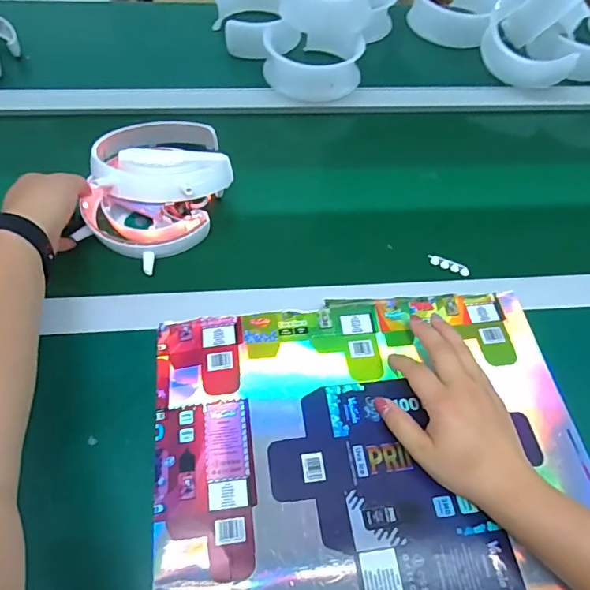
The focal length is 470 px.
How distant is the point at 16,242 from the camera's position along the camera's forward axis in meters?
0.364

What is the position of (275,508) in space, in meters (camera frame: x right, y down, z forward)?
(-0.015, 0.169, 0.370)

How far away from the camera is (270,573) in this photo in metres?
0.345

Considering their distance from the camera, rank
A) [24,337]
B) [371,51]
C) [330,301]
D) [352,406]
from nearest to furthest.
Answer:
[24,337] < [352,406] < [330,301] < [371,51]

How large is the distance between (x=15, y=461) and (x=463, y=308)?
408mm

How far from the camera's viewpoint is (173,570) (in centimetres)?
34.0

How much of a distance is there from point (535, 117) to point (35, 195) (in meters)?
0.791

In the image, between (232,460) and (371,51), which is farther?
(371,51)

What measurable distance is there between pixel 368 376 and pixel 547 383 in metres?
0.167

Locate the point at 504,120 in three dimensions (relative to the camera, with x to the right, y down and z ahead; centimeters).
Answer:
(36.2, -30.2, 80.8)

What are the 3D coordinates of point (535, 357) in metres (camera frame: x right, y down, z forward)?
(0.233, 0.061, 0.452)

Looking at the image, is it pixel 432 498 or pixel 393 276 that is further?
pixel 393 276

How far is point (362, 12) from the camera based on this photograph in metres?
0.686

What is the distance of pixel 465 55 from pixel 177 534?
813mm

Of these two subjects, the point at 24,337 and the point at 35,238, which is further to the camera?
the point at 35,238

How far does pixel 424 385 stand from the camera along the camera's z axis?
0.390m

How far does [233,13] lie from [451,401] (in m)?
0.662

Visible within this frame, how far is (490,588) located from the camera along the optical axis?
34.9 cm

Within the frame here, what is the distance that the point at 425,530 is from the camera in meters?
0.367

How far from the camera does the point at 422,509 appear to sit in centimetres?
37.7

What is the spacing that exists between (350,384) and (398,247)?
0.615 feet

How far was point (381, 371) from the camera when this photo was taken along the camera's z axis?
0.442m

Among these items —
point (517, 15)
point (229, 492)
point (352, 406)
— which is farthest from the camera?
point (517, 15)
